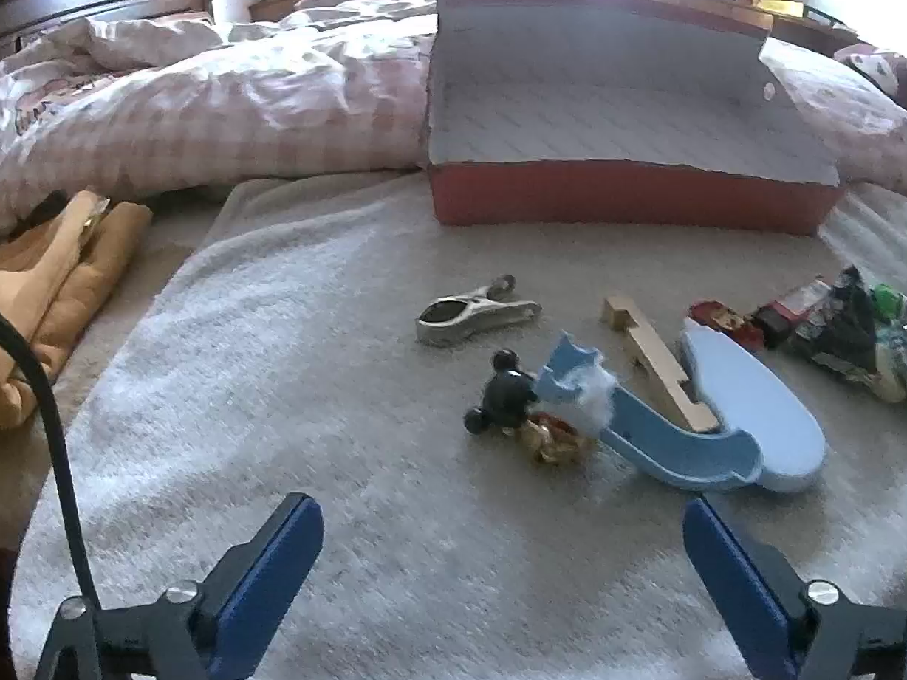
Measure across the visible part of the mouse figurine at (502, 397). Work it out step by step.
True size ≈ 1.6 cm
Opposite edges: (485, 388), (528, 410)
Size in pixels = √((528 - 485)² + (410 - 388)²) = 48 px
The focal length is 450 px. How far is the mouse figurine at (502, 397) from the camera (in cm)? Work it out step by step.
Distance = focal length × true size / size in pixels = 450 × 1.6 / 48 = 15.0 cm
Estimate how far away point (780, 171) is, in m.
0.29
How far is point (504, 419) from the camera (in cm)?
14.6
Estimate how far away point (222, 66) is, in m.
0.30
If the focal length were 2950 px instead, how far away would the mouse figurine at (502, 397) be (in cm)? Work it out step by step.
Distance = focal length × true size / size in pixels = 2950 × 1.6 / 48 = 98.3 cm
